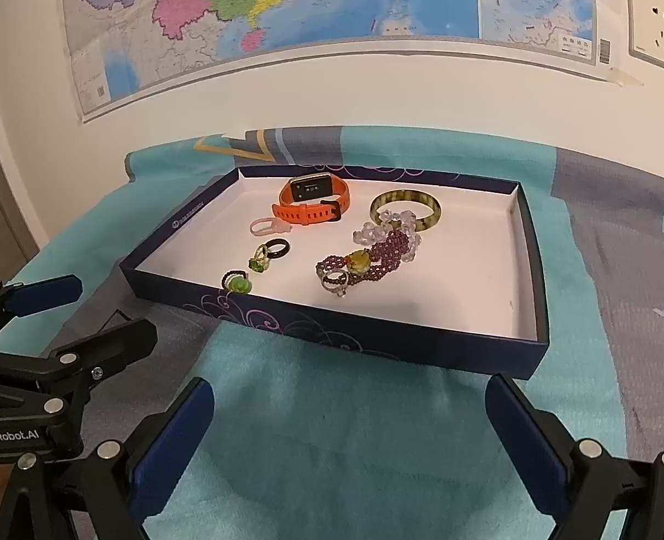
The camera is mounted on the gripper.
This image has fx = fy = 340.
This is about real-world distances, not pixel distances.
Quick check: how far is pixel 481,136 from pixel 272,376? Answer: 32.5 centimeters.
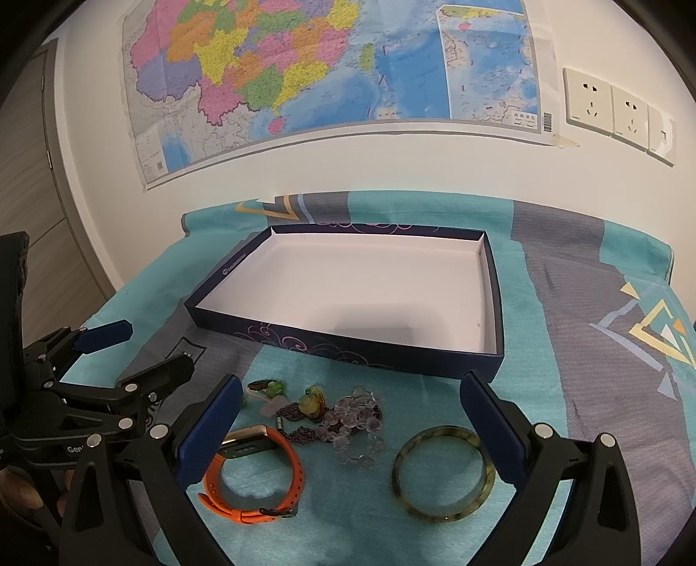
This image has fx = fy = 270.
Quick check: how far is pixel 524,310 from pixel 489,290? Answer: 4.1 centimeters.
